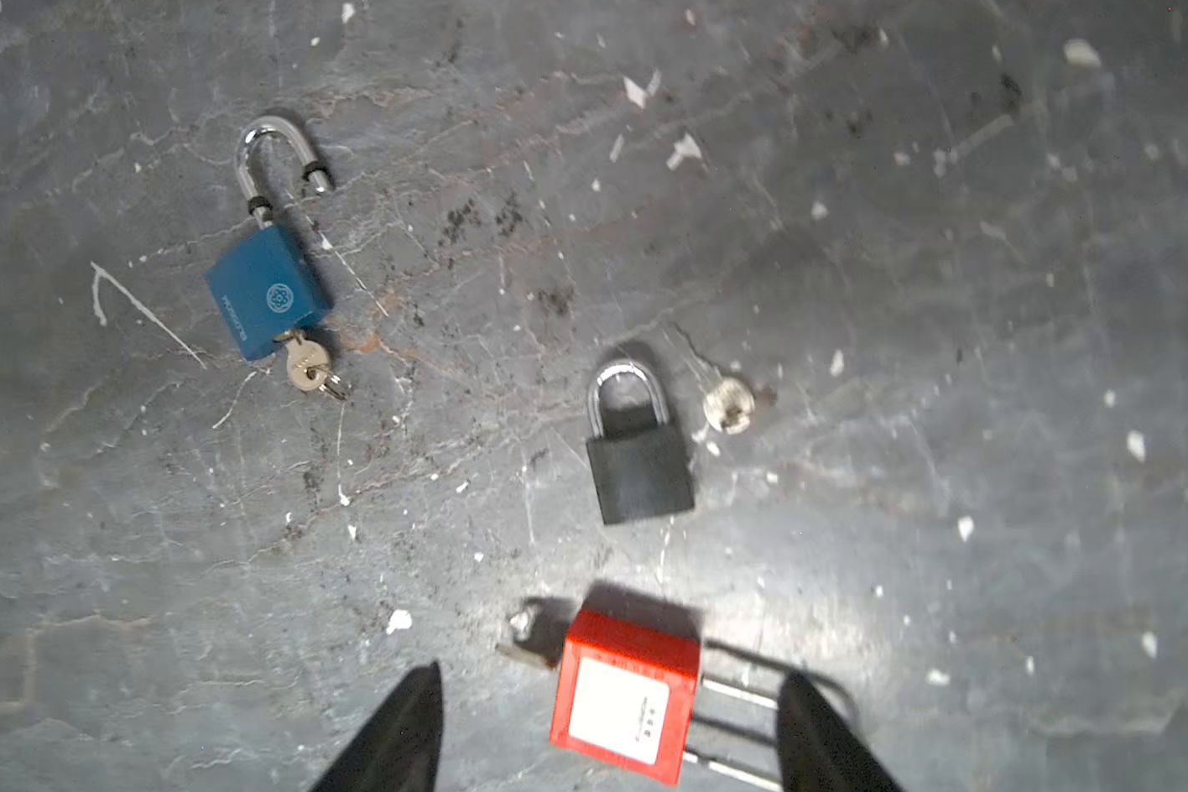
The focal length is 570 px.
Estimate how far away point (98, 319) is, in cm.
24.6
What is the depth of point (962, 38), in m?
0.16
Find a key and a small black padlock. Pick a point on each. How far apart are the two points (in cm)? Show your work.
Key: pixel (304, 355), depth: about 21.5 cm
Small black padlock: pixel (639, 460), depth: about 18.7 cm
Offset across the image: about 13.0 cm
Depth offset = 21.5 - 18.7 = 2.8 cm
Straight-line distance = sqrt(offset across the image^2 + depth offset^2) = sqrt(13.0^2 + 2.8^2) = 13.3 cm
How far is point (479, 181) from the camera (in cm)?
20.1
